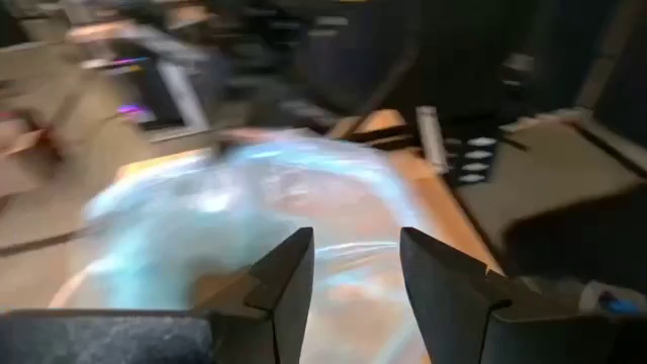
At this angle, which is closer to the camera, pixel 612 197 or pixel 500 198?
pixel 612 197

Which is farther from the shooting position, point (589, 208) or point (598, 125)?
point (598, 125)

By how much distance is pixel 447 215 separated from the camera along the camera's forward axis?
65.7 cm

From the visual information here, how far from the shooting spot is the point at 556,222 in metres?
0.797

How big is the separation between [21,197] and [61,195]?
0.284m

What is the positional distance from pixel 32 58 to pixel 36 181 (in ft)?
9.004

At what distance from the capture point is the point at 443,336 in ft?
0.246

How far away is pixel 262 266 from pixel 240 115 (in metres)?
0.197

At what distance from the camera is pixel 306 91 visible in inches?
10.48

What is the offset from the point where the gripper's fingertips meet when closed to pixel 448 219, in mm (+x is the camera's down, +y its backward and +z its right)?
(51, -541, 234)

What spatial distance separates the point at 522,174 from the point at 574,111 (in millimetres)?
671

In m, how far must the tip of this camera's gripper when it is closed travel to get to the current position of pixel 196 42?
0.202

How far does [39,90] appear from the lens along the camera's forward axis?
321.1 cm

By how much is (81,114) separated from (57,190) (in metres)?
1.011

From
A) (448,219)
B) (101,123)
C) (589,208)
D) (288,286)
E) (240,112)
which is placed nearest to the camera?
(288,286)

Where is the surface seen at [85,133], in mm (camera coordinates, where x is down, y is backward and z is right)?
(-407, -2593, -1922)

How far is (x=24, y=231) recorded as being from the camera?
1912mm

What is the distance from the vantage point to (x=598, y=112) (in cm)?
192.7

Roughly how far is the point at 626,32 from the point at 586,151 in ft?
2.024

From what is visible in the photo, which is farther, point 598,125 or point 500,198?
point 598,125

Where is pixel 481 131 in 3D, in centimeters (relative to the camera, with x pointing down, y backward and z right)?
(-13.3, -82.2, 39.3)

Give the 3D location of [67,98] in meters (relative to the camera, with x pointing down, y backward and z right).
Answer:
(-0.813, -3.056, -2.439)

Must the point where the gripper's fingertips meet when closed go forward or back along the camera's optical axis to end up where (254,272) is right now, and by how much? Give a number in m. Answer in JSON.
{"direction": "back", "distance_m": 0.037}

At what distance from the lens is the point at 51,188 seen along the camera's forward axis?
2.158m

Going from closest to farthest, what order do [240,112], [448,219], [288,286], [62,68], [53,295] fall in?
1. [288,286]
2. [240,112]
3. [448,219]
4. [53,295]
5. [62,68]

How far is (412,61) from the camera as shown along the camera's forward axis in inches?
26.60

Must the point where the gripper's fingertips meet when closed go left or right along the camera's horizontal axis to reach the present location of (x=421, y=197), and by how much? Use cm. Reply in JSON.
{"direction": "right", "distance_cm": 19.4}
